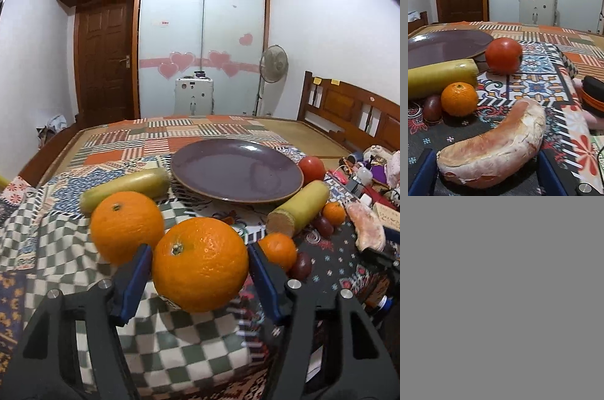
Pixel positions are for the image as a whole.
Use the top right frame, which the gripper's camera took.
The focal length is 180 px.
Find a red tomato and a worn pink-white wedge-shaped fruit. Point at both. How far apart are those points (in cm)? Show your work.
Red tomato: pixel (504, 55), depth ~ 20.4 cm
Worn pink-white wedge-shaped fruit: pixel (497, 154), depth ~ 10.0 cm
Offset across the image ~ 8.9 cm
Depth offset = 20.4 - 10.0 = 10.4 cm
Distance = sqrt(offset across the image**2 + depth offset**2) = sqrt(8.9**2 + 10.4**2) = 13.7 cm
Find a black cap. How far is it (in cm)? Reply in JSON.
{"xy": [602, 97], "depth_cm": 33.1}
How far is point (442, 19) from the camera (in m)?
2.665
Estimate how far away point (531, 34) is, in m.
1.005
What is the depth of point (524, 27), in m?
1.139
